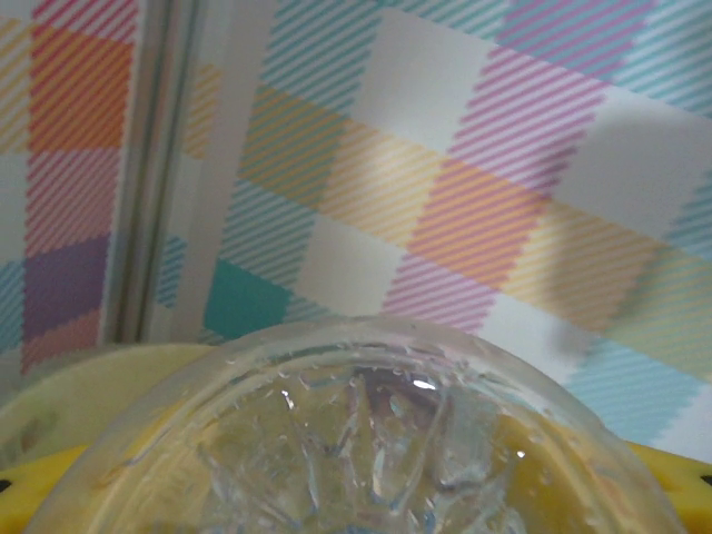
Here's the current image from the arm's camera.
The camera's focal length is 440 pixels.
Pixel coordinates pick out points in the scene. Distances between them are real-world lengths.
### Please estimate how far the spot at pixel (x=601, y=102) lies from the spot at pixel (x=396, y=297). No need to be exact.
Around 22 centimeters.

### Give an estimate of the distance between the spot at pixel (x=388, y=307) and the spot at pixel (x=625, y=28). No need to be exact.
Around 28 centimeters.

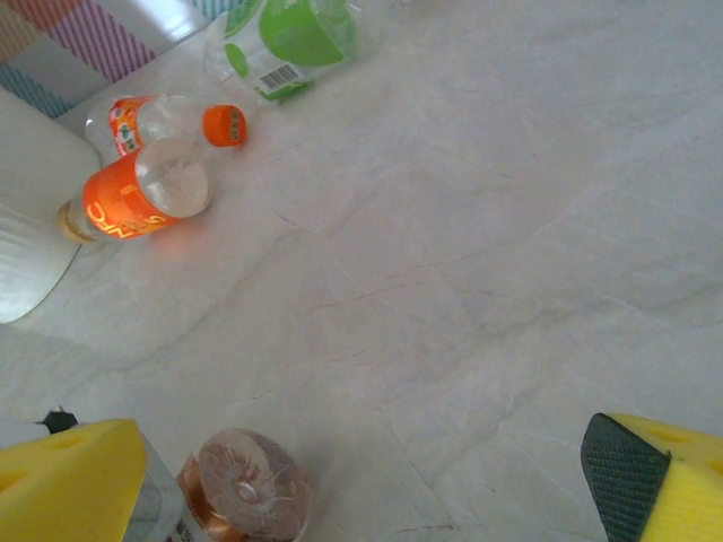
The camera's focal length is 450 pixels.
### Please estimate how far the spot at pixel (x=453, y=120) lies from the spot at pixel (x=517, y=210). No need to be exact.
Around 7 centimeters.

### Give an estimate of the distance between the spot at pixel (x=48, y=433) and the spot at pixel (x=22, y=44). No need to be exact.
Around 55 centimeters.

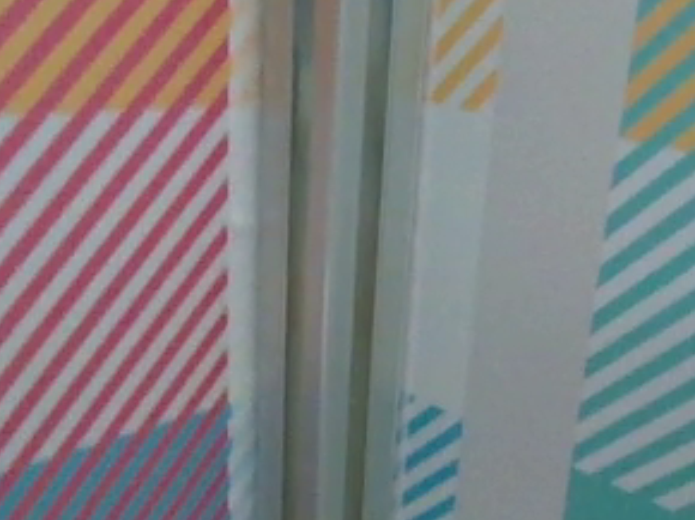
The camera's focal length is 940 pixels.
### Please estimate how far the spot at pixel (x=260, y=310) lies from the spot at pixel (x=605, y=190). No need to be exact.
Around 10 centimeters.

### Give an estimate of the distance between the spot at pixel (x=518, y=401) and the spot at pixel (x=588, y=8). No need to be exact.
Around 10 centimeters.

